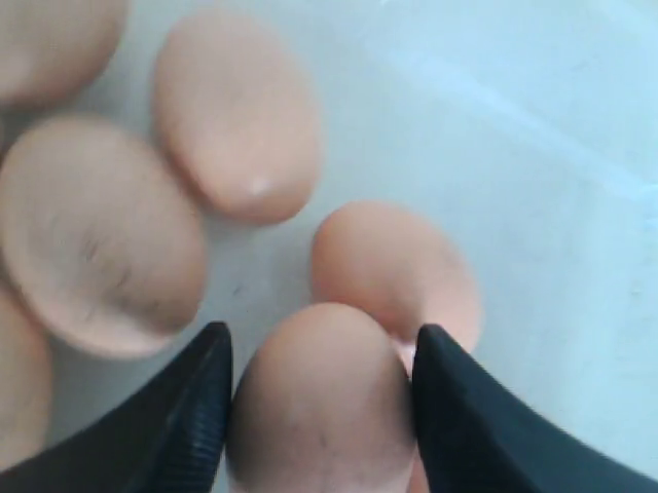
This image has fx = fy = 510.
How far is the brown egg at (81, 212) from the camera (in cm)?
11.3
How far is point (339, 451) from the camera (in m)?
0.093
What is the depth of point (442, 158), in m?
0.198
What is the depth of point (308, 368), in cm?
9.9
